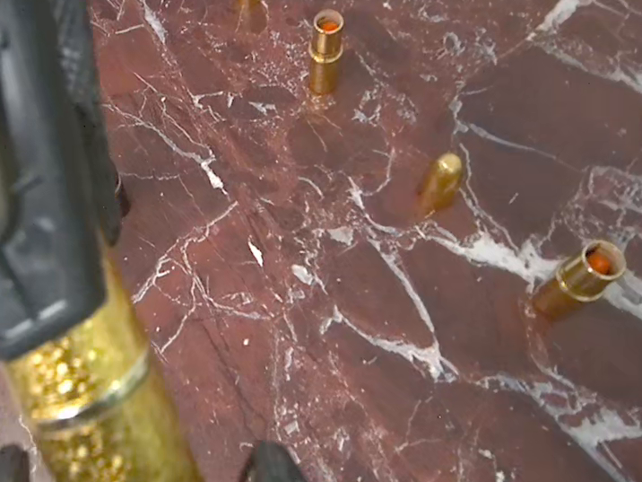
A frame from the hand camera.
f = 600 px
- point column 638, row 460 observed depth: 34.6 centimeters
- excess range of point column 565, row 109 relative to point column 203, row 389: 7.3 centimeters
- range to point column 196, row 420: 33.1 centimeters
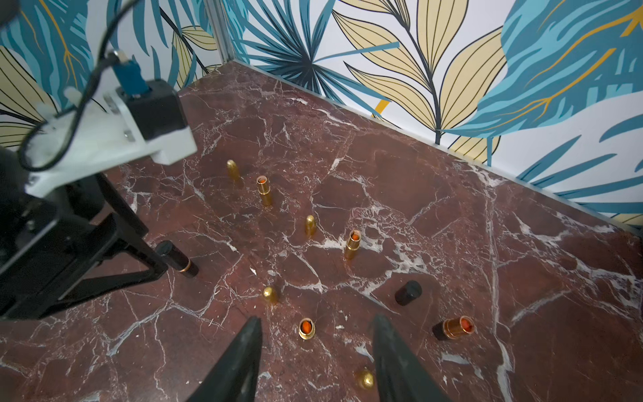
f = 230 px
- point column 420, row 343 observed depth: 29.3 centimeters
- excess range of point column 364, row 107 relative to point column 422, row 372: 50.3 centimeters
- range to point column 287, row 242: 36.6 centimeters
